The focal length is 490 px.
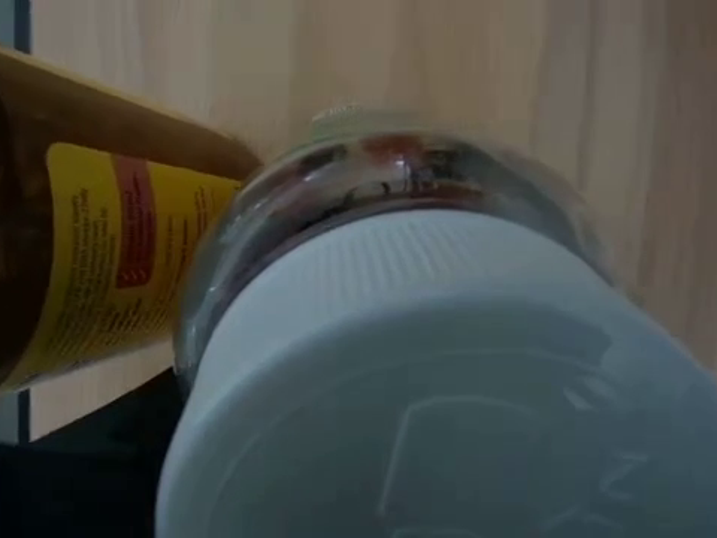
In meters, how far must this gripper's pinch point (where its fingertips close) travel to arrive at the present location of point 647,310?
0.12

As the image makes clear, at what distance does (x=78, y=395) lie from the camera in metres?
0.19

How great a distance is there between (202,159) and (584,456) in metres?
0.11

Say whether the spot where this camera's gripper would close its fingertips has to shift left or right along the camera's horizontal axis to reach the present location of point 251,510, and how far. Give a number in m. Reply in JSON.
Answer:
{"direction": "left", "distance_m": 0.017}

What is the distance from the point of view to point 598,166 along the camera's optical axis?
0.17m

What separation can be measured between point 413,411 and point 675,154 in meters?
0.17

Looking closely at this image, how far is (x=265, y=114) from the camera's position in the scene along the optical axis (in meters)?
0.16

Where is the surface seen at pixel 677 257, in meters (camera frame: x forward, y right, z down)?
(0.171, 0.111, -0.004)

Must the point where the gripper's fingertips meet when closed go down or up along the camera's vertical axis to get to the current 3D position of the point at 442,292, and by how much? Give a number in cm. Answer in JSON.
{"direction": "up", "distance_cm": 1.8}

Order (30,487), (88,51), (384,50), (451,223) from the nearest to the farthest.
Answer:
(30,487)
(451,223)
(384,50)
(88,51)

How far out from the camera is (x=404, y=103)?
152 millimetres

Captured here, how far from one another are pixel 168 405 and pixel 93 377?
143mm

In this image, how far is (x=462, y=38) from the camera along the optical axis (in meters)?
0.15

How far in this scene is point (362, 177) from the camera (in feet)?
0.24

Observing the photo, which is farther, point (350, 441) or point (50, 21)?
point (50, 21)

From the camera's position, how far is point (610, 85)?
0.566ft

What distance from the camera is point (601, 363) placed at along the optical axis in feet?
0.15

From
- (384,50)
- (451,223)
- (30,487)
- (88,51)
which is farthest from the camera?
(88,51)

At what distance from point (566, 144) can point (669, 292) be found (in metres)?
0.06

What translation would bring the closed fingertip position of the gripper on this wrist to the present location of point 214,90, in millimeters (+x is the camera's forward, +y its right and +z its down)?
(59, -57, -83)

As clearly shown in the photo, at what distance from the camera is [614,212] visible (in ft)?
0.57

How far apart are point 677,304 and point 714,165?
4.8 cm

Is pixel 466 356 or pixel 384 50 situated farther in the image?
pixel 384 50

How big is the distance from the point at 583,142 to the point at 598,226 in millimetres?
30

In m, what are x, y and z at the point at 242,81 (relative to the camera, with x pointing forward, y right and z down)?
(0.166, -0.040, -0.065)

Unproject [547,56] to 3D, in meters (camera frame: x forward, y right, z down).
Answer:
(0.177, 0.068, -0.077)

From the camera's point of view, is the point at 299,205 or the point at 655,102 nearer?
the point at 299,205
